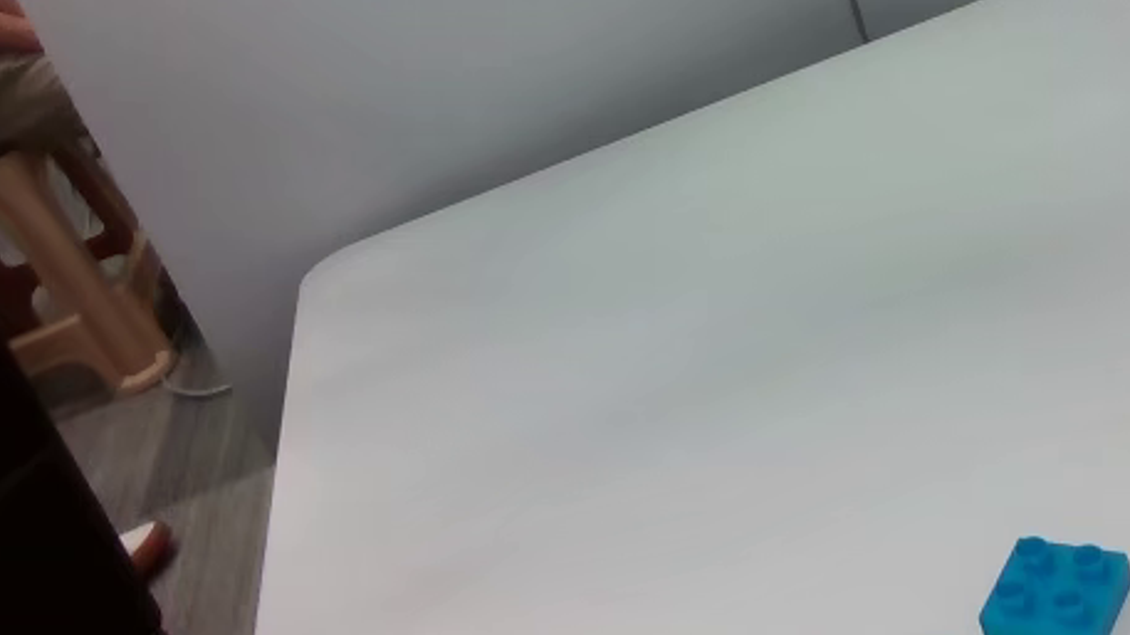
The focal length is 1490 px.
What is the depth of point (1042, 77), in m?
0.69
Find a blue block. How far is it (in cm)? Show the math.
Position in the image: (1057, 604)
Opposite edges: (996, 585), (1117, 610)
Span in the image = sqrt((1117 - 996)^2 + (610 - 585)^2) = 124 px
Real span: about 3.3 cm
Distance = focal length * real span / span in the image = 1490 * 3.3 / 124 = 39.7 cm
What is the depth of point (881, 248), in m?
0.60
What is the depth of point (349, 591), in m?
0.51
